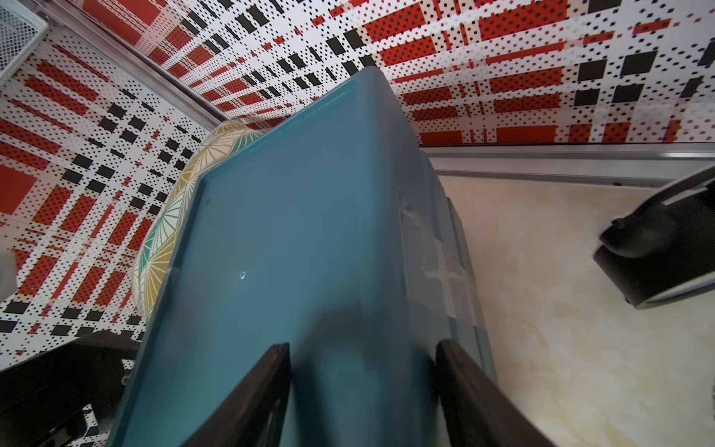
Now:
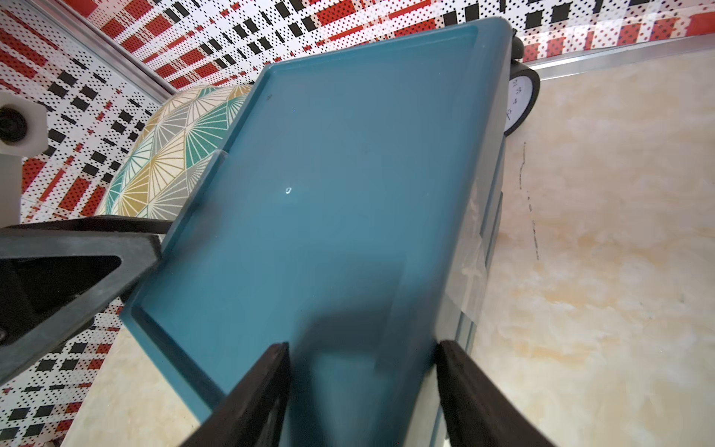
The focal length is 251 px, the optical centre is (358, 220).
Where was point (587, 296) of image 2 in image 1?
out of view
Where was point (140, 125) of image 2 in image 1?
[186, 152]
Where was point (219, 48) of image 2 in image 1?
[262, 80]
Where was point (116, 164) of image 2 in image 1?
[162, 195]
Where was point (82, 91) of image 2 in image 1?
[130, 122]
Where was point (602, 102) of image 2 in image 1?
out of view
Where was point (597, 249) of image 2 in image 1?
out of view
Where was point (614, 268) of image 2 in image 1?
out of view
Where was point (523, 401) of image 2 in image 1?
out of view
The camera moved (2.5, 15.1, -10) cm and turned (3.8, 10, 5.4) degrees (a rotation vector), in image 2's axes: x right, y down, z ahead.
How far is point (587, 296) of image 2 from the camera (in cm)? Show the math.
Same point in image 1: out of view, so can't triangulate
Estimated depth ≈ 23.8 cm
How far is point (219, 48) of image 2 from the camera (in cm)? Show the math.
Same point in image 1: (262, 80)
Lens distortion: small, but non-square pixels can throw off triangulation
Estimated depth ≈ 51.9 cm
